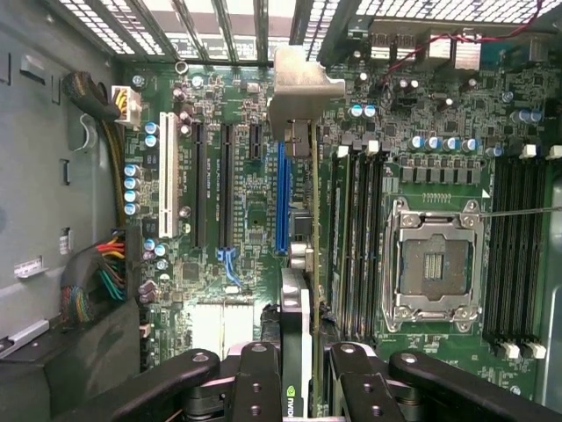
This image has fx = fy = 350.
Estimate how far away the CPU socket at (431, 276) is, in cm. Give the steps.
Actual size ≈ 8.3 cm
Edges: (430, 320), (434, 212)
Size in the image = √((434 - 430)² + (320 - 212)²) = 108 px
Depth = focal length · actual size / size in the image = 350 · 8.3 / 108 = 26.9 cm
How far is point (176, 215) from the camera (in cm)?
24.9
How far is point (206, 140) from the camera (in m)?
0.248
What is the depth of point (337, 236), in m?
0.252
